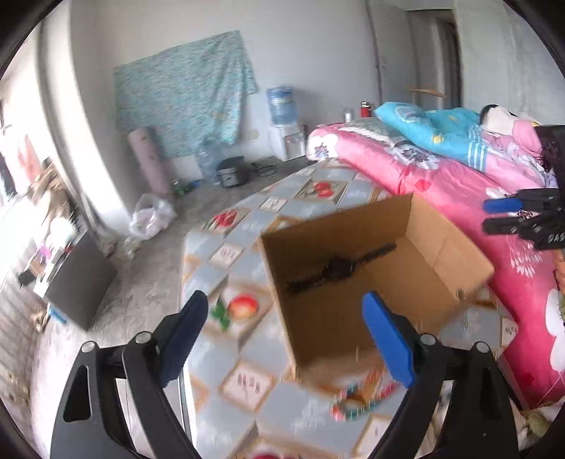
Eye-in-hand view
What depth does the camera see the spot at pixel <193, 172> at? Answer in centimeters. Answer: 200.4 cm
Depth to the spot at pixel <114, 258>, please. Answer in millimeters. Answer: 1391 mm
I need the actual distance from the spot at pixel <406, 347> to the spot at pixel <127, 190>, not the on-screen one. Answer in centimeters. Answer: 202.0 cm
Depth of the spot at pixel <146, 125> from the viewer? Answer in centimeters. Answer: 153.3 cm
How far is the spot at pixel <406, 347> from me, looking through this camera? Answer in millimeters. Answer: 64 mm
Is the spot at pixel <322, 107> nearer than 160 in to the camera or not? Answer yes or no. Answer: yes
